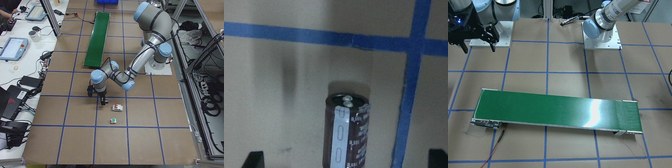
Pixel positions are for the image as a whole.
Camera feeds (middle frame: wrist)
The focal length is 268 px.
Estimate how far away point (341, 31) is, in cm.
18.3
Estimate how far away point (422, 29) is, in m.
0.177
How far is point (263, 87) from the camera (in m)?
0.199
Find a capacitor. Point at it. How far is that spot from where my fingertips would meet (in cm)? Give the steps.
Where the fingertips would meet: at (343, 156), depth: about 16.0 cm
Capacitor: at (347, 135), depth: about 16.8 cm
Ahead = object depth - fingertip depth = 16.8 - 16.0 = 0.8 cm
Right of the fingertips: about 0.3 cm
Down from the fingertips: about -1.0 cm
Total distance = sqrt(ahead^2 + right^2 + down^2) = sqrt(0.8^2 + 0.3^2 + (-1.0)^2) = 1.3 cm
